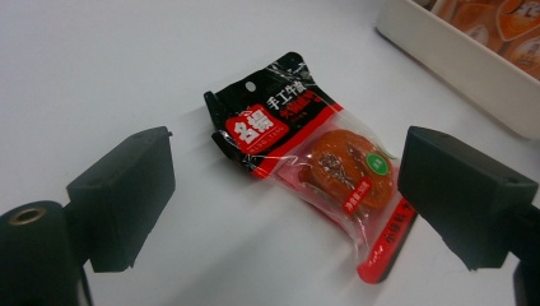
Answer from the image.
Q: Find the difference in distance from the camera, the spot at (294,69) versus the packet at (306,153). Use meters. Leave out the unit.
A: 0.049
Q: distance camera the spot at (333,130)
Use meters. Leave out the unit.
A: 0.200
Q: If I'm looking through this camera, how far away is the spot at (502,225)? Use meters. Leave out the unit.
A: 0.065
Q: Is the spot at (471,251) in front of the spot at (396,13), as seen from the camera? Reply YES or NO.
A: YES
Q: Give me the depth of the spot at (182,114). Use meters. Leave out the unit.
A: 0.197
